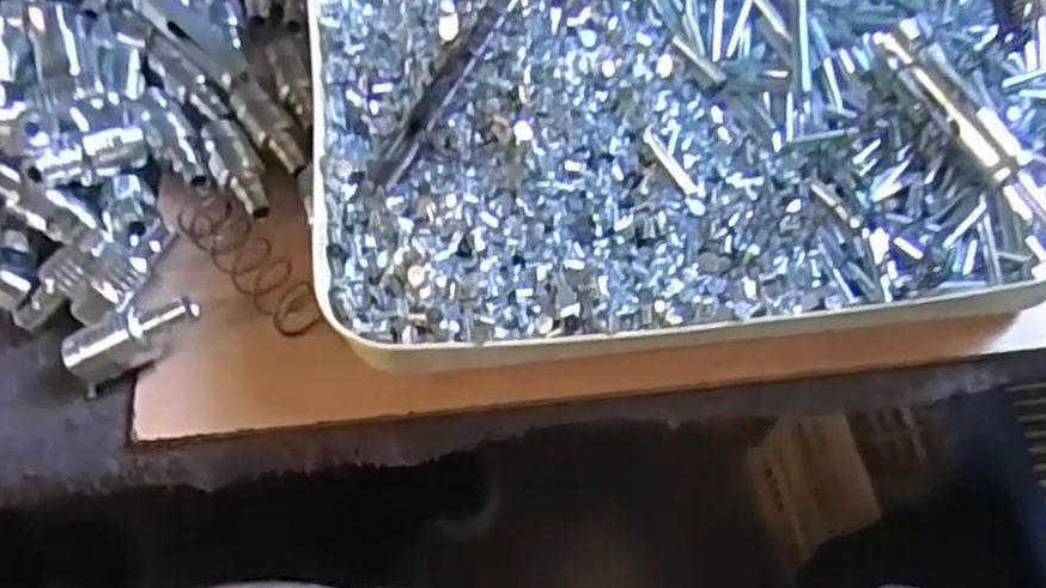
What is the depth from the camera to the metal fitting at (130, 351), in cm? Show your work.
Opposite edges: (67, 371), (197, 303)
Actual size parallel to the image plane ≈ 5.9 cm
Size in the image = √((197 - 67)² + (371 - 303)²) = 147 px
Focal length ≈ 840 px
Depth = focal length × actual size / size in the image = 840 × 5.9 / 147 = 33.7 cm
